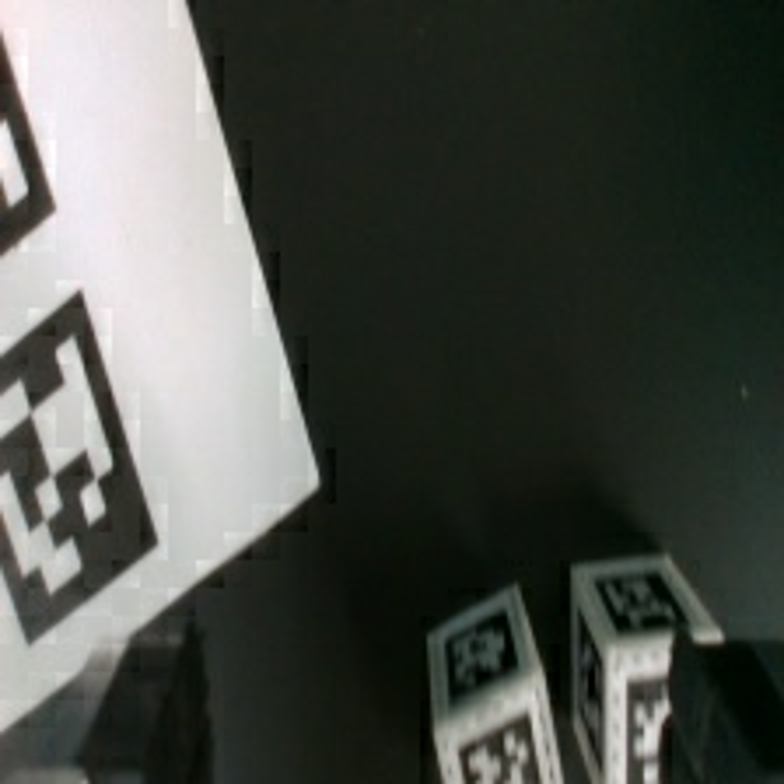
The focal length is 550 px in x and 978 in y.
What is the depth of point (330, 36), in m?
0.156
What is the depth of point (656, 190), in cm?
16.2
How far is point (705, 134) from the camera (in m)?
0.160
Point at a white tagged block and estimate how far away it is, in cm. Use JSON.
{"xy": [488, 691], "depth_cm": 15.0}
